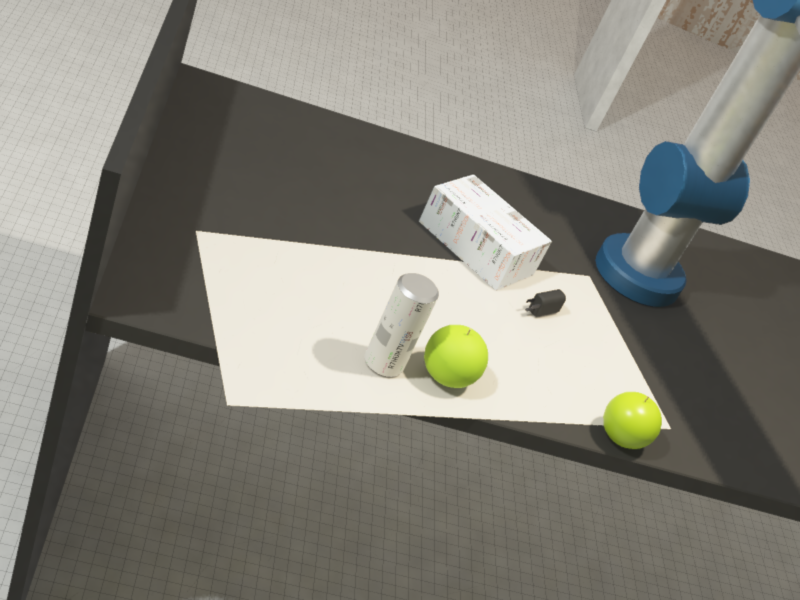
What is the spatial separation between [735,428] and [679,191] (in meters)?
0.343

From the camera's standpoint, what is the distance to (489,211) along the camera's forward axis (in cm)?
166.9

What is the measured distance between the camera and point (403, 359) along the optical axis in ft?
4.617

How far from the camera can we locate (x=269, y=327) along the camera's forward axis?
1.419 m

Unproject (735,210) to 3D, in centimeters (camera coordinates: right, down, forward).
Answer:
(49.2, -13.1, 167.3)

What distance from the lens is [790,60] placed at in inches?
59.82

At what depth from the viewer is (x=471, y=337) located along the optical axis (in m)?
1.418

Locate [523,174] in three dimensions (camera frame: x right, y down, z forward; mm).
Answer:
(209, -212, 1928)

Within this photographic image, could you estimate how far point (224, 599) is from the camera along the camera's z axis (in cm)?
193.0

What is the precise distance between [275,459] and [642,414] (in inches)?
37.61

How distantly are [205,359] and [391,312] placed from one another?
231 mm

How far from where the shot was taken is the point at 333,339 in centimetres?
144.3

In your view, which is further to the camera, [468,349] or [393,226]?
[393,226]

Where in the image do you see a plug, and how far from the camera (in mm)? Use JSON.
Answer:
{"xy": [546, 302], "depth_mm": 1610}

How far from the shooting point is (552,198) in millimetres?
1901

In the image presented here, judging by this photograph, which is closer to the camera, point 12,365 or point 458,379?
point 458,379

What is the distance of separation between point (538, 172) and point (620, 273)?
1713 millimetres

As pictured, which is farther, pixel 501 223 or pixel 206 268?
pixel 501 223
